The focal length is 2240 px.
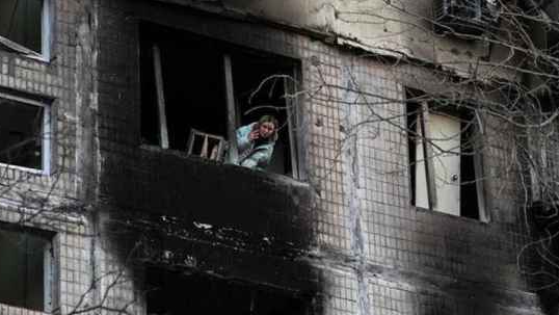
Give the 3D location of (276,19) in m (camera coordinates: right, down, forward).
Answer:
(-0.03, -1.54, 24.99)

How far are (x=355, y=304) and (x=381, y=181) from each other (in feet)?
5.31

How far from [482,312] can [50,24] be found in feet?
18.9

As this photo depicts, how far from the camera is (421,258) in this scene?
24.6 m

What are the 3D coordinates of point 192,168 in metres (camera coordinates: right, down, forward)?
(-0.91, 0.12, 23.47)

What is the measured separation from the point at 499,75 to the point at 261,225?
4223 mm

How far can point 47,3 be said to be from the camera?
2360 centimetres

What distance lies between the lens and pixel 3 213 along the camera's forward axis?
22.0 meters

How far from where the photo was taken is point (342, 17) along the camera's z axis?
2549 centimetres

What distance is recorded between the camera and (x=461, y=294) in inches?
974

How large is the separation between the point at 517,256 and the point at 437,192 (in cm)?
115

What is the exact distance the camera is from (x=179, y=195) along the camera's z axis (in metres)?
23.2

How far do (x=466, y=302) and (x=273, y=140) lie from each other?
2765 millimetres

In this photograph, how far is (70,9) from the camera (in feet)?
77.4

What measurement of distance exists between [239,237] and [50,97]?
2.46 m

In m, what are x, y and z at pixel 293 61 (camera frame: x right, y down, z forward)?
(0.16, -1.07, 25.08)

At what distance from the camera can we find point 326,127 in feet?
81.4

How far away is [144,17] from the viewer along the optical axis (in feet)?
78.9
